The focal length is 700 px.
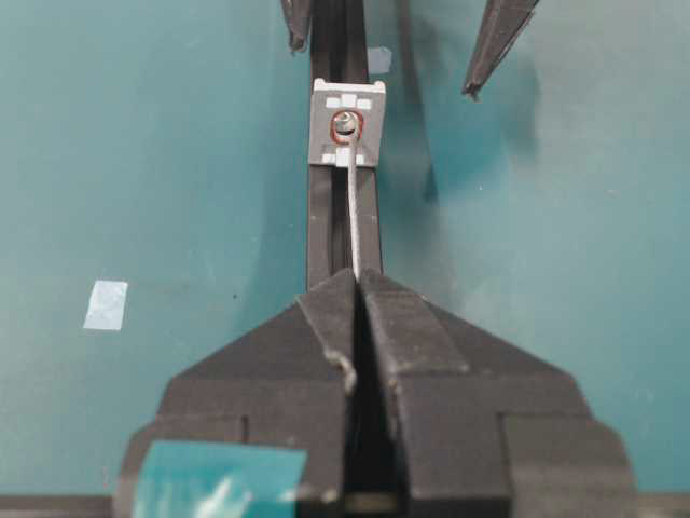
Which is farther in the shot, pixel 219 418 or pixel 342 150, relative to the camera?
pixel 342 150

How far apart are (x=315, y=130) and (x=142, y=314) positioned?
7.6cm

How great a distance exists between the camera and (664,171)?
268 mm

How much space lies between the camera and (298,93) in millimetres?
279

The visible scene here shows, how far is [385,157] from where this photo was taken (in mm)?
260

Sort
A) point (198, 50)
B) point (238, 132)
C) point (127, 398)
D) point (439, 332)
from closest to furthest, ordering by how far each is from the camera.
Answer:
point (439, 332), point (127, 398), point (238, 132), point (198, 50)

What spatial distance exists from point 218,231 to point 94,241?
0.129ft

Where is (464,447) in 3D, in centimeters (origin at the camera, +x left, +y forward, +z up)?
(-1.3, 7.4, -1.9)

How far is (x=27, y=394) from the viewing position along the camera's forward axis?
191 millimetres

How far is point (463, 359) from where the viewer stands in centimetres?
9.1

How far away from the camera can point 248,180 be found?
0.25m

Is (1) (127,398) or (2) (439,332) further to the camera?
(1) (127,398)

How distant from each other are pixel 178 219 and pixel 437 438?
174 millimetres

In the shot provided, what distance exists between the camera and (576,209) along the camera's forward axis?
251 millimetres

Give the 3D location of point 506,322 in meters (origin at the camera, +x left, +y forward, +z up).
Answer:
(-0.052, 0.218, -0.016)

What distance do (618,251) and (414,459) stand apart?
191 millimetres

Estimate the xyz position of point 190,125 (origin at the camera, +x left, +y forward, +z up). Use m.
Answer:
(0.056, 0.262, 0.054)

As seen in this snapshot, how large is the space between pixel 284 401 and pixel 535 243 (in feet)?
0.59

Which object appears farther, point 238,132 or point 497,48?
point 238,132

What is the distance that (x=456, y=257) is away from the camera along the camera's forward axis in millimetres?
233

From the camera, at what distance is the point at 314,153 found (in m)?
0.20

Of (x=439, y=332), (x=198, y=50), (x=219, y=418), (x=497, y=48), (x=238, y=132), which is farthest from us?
(x=198, y=50)

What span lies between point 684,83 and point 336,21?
0.530ft
